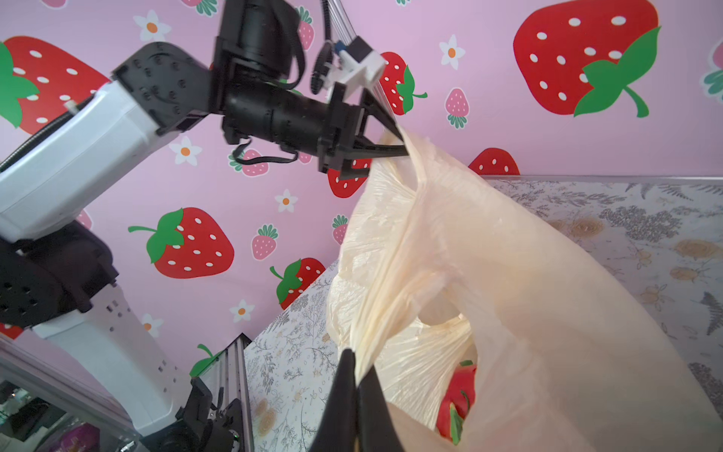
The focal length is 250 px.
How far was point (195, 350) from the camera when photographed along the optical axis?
678 mm

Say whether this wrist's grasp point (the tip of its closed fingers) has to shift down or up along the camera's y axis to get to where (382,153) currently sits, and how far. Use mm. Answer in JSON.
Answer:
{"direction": "up", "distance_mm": 113}

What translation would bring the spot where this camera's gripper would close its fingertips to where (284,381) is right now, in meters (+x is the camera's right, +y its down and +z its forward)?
(-0.143, 0.248, 0.404)

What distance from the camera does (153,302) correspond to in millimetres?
618

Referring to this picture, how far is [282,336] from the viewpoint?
2.011ft

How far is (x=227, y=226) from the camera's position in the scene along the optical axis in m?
0.667

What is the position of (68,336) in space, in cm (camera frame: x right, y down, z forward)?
(-31.8, 12.0, 27.8)

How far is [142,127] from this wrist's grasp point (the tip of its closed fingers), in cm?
27.5

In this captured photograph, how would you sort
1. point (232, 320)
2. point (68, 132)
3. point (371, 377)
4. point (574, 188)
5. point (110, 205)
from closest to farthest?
point (371, 377) → point (68, 132) → point (574, 188) → point (110, 205) → point (232, 320)

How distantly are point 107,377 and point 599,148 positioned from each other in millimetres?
801

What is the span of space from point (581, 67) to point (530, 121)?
11.7cm

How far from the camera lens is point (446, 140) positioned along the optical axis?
2.344 feet

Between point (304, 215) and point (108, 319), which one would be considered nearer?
point (108, 319)

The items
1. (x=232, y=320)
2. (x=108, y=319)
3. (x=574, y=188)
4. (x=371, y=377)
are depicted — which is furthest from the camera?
(x=232, y=320)

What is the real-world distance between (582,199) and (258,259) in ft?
2.415

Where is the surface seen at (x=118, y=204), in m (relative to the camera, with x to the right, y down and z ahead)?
(-0.532, -0.032, 0.560)

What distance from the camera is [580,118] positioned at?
444 millimetres

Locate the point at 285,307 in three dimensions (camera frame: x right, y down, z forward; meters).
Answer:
(-0.220, 0.250, 0.773)

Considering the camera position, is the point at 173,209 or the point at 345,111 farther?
the point at 173,209

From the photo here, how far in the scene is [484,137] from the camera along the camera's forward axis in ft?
2.020

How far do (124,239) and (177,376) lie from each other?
0.370m

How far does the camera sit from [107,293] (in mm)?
314

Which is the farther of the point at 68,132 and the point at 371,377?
the point at 68,132

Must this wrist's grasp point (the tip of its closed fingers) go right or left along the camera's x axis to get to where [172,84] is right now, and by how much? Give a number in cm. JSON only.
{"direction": "left", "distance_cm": 16.7}

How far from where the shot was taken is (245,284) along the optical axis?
0.709 m

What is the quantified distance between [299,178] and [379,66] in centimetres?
48.6

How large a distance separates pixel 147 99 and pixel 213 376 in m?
0.653
